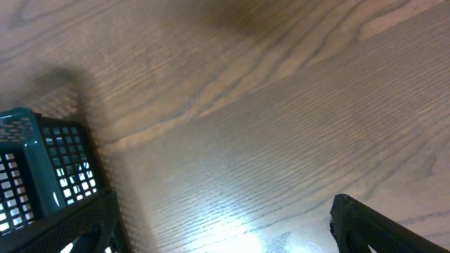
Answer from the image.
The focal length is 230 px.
In the gripper's forward direction, the gap from the tips to the dark perforated basket located at (x=50, y=175) measures twelve centimetres.
The horizontal offset in the image from the tool tip to the dark perforated basket located at (x=50, y=175) is eighteen centimetres left.
